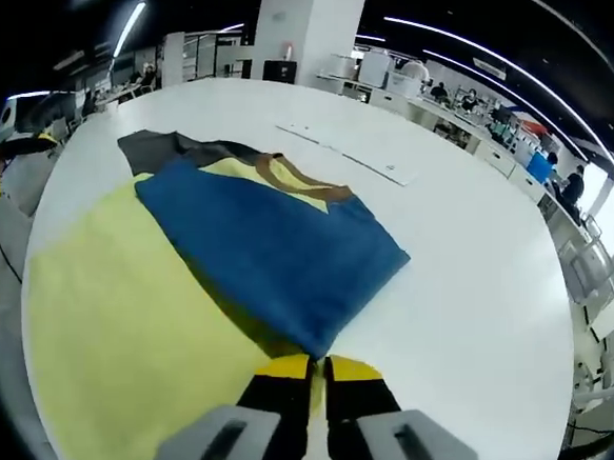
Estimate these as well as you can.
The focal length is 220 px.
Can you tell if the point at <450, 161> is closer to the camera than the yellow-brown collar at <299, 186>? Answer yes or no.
No

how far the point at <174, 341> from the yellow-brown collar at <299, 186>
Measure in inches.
Between the point at <174, 341> and the yellow-brown collar at <299, 186>, the distance is 8.3 in.

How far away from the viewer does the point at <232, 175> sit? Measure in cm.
Along the camera's viewing axis, the point at <232, 175> is 26.1 cm out.

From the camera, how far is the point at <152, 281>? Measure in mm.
The point at <152, 281> is at a depth of 150 mm.

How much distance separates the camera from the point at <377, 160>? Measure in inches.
Measured from the camera, the point at <377, 160> is 14.5 in away.

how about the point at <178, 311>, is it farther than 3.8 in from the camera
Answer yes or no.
Yes

